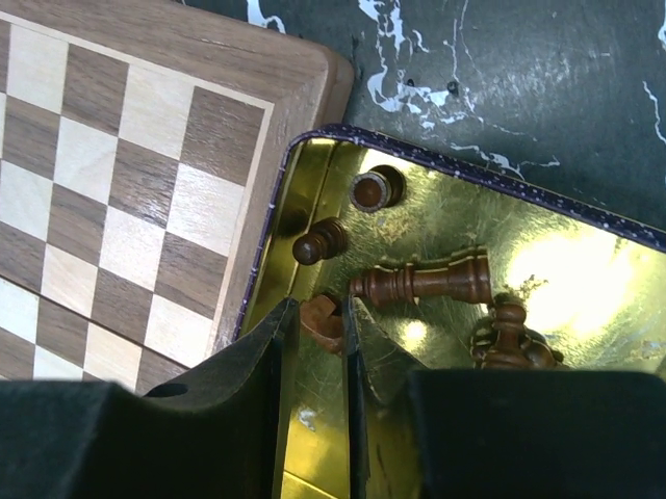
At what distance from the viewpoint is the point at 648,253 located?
156 millimetres

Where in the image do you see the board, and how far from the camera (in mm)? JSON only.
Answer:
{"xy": [87, 156], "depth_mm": 195}

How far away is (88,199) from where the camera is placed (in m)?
0.199

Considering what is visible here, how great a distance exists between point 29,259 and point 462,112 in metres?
0.208

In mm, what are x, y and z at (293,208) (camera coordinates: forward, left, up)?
(158, 13, 14)

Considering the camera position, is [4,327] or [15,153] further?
[4,327]

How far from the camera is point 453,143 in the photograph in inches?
6.76

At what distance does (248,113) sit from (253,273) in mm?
62

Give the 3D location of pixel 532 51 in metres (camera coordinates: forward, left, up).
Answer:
(0.157, -0.070, 0.070)

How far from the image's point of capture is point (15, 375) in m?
0.240

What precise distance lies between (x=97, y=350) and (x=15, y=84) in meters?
0.125

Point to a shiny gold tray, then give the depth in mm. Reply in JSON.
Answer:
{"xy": [618, 301], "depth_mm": 162}

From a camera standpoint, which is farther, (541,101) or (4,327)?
(4,327)

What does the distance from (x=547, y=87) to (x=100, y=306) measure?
0.685 feet

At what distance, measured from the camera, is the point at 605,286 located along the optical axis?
0.532 ft

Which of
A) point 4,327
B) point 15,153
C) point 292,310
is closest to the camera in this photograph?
point 292,310

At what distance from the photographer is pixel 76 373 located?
225 mm

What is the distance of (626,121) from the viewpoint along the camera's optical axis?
153 mm

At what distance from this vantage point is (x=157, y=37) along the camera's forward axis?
0.173 meters
